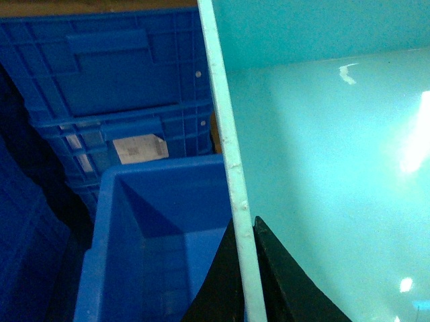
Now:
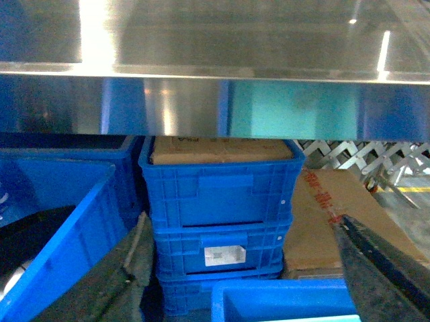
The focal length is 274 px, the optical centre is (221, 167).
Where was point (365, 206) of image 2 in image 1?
hidden
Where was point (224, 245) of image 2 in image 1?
[136, 137]
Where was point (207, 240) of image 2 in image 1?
[110, 131]
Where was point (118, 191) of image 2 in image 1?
out of view
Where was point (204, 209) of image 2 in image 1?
[96, 88]
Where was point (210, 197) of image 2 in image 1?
[99, 69]
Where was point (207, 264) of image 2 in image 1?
[123, 163]
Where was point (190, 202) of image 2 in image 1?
[71, 78]
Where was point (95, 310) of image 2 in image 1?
on the gripper
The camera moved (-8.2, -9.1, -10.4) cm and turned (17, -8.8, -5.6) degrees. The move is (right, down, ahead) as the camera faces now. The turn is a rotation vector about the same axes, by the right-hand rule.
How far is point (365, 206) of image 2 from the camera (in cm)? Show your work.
Same point in image 1: hidden, so can't triangulate
Depth: about 87.7 cm
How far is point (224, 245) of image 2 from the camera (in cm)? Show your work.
Same point in image 1: (136, 137)
Lens distortion: small
Corrected for the turn = (136, 137) rotated by (-17, 8.8, 5.6) degrees = (179, 213)
Disparity in x = 179 - 224 = -45 px
Pixels from centre = 179 - 221 = -42 px
Depth = (focal length * move right - pixels from centre * move ahead) / disparity = (274 * (-8.2) - (-42) * (-10.4)) / (-45) = (-2246.8 - 436.8) / (-45) = -2683.6 / (-45) = 59.6 cm
